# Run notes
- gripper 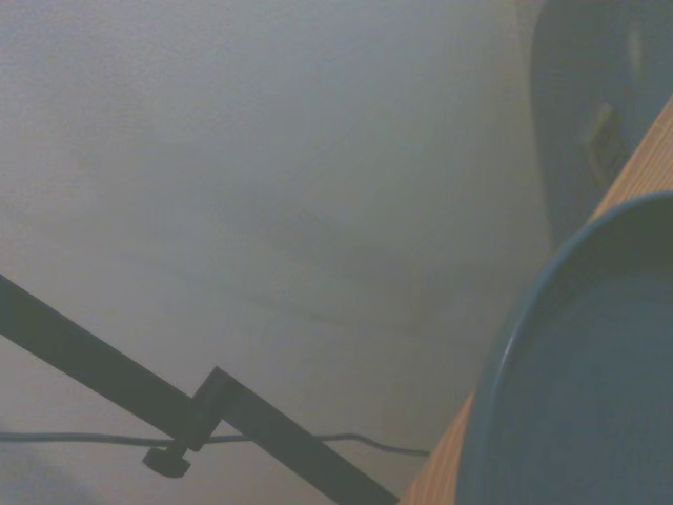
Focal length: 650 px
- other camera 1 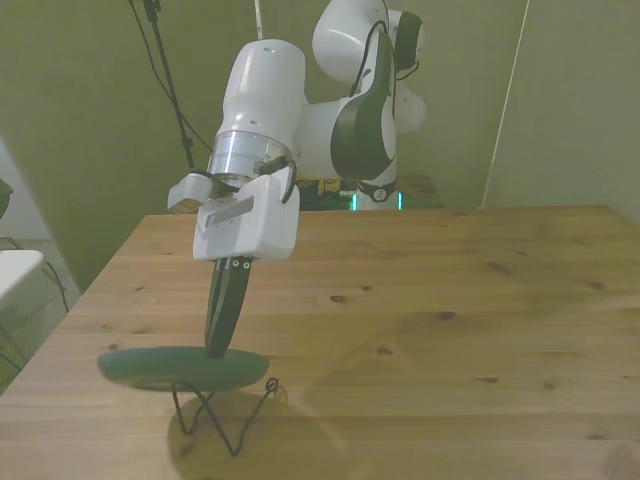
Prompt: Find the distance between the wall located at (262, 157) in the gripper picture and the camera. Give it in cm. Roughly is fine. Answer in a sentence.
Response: From where the picture was taken, the wall located at (262, 157) in the gripper picture is about 58 centimeters away.

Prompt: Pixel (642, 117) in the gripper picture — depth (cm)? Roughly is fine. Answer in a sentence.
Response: The distance between the lens and pixel (642, 117) in the gripper picture is 92 centimeters.

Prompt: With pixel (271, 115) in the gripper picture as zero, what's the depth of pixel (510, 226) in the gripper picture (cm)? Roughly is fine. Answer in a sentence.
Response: Along the depth axis, pixel (510, 226) in the gripper picture lies beyond pixel (271, 115) in the gripper picture by 24 centimeters.

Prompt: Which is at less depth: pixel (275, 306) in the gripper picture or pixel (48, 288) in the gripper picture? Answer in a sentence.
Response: Checking pixel (275, 306) in the gripper picture against pixel (48, 288) in the gripper picture, the one with less depth is pixel (48, 288) in the gripper picture.

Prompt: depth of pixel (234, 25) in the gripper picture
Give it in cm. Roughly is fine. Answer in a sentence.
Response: The z-distance from the camera to pixel (234, 25) in the gripper picture is 56 centimeters.

